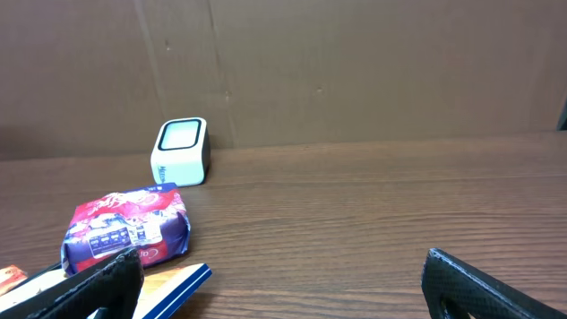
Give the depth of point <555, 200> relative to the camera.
39.4cm
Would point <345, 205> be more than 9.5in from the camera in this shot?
yes
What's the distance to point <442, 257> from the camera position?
8.5cm
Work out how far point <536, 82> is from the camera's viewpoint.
55.4cm
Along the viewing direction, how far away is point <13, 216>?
47.4cm
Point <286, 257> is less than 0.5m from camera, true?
yes
